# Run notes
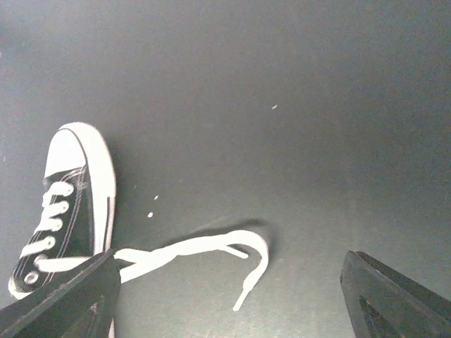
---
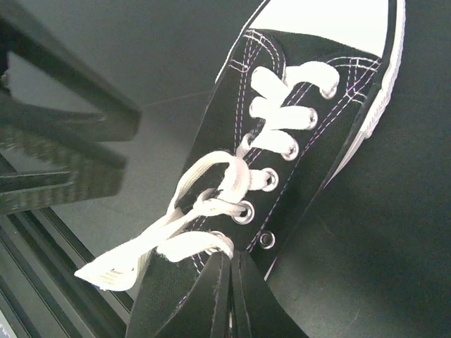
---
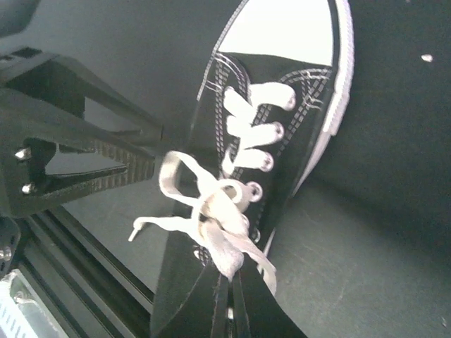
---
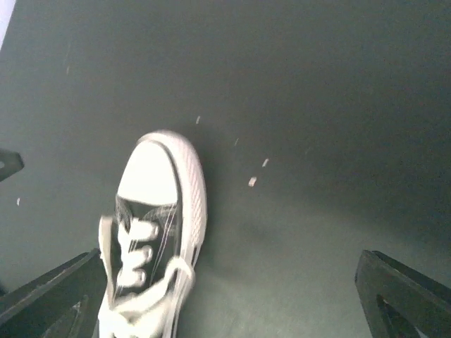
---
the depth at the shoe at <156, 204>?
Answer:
Roughly 20.0 cm from the viewpoint.
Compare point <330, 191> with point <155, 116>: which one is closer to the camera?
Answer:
Point <330, 191>, by the look of it.
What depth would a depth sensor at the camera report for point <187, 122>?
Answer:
Around 25.5 cm.
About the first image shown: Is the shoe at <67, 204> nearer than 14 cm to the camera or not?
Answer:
no
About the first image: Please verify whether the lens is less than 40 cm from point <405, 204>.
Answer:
yes
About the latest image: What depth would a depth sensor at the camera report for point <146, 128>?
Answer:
I'd say 28.2 cm.
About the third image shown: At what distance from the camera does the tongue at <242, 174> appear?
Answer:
Roughly 13.6 cm.
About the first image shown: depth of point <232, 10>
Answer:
I'd estimate 25.3 cm.
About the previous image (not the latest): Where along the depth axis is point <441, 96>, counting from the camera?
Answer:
That's 14.4 cm.
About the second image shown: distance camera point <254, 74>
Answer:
14.1 cm or so.
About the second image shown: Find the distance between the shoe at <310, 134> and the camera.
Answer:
It's 12.1 cm away.
